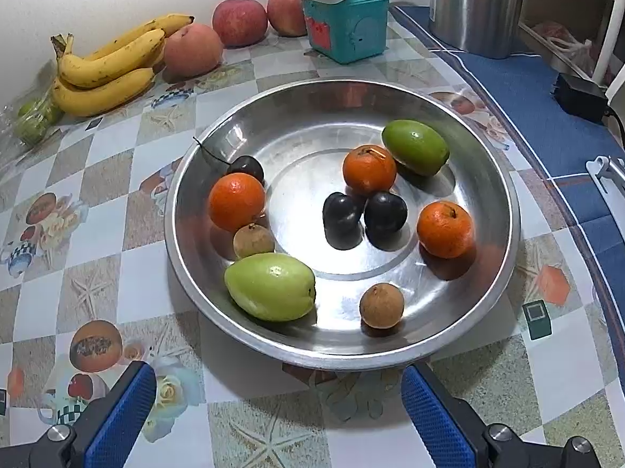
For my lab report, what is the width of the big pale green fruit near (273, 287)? 50 mm.
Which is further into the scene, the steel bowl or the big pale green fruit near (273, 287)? The steel bowl.
